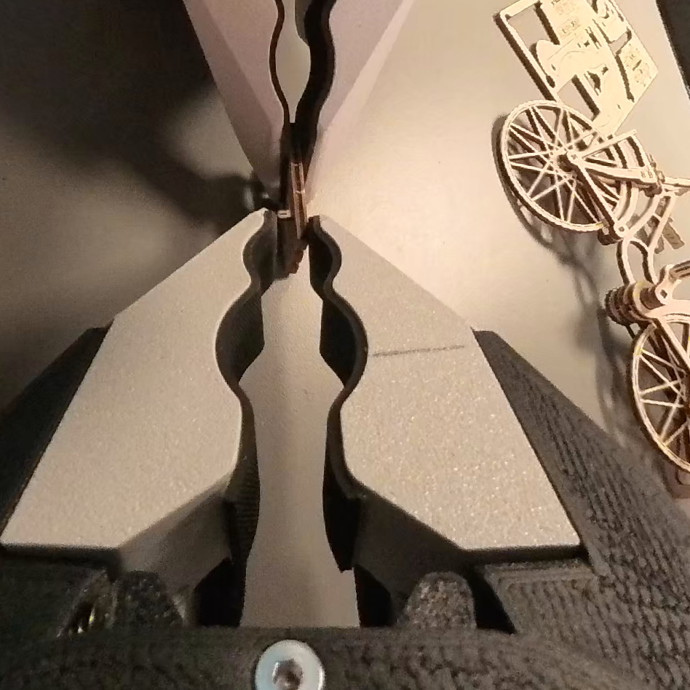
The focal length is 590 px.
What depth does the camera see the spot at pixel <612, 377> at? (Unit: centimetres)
about 26.5 cm
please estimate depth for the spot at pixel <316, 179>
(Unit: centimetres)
about 16.0 cm
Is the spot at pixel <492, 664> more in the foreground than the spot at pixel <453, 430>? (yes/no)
yes
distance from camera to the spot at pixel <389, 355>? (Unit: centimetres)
about 9.3 cm
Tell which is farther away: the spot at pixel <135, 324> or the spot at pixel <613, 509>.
the spot at pixel <135, 324>
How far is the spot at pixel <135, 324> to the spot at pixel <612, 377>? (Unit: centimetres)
about 22.5 cm
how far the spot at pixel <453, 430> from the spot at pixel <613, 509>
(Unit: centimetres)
about 2.0 cm
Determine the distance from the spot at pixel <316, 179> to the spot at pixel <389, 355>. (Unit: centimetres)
about 8.4 cm
